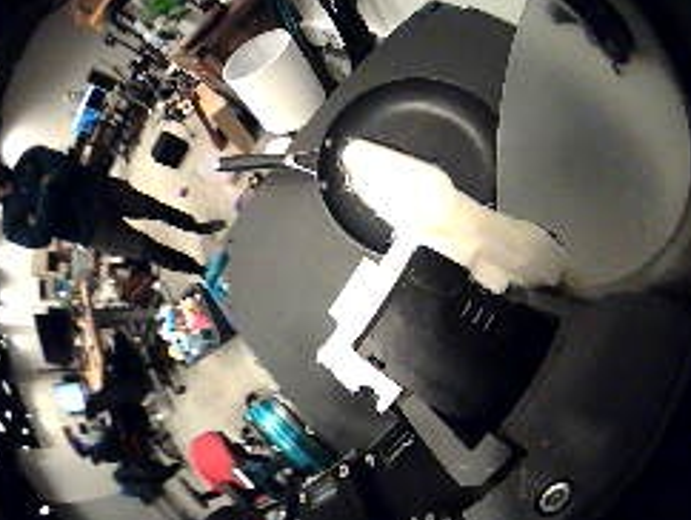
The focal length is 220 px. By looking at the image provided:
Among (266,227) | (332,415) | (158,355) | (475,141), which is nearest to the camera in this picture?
(475,141)

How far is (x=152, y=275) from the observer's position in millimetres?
1855

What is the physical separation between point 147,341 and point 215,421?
1366mm

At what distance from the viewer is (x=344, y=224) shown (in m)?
0.29

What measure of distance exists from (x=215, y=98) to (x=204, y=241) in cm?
111.4

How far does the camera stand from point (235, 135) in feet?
4.14

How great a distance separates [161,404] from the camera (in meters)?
1.78

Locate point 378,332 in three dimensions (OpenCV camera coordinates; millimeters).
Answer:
(49, 108, 318)

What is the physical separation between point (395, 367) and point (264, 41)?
1089 millimetres

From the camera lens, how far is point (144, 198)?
90.5cm

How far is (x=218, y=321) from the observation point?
1099mm

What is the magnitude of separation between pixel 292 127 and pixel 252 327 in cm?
81.1

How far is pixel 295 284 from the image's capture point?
0.37 meters

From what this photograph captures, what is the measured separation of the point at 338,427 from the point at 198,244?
5.946ft

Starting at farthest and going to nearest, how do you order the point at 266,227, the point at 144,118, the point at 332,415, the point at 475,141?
the point at 144,118, the point at 266,227, the point at 332,415, the point at 475,141

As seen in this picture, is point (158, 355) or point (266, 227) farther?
point (158, 355)

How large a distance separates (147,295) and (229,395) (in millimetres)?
1561

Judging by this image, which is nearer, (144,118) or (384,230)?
(384,230)

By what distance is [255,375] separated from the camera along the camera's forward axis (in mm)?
1396

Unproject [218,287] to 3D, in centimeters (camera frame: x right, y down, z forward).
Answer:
(-27.1, 6.4, 42.6)

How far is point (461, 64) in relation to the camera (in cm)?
28.6

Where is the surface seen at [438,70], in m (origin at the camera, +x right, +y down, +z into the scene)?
(0.184, -0.343, 0.301)

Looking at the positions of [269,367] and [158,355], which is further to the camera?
[158,355]
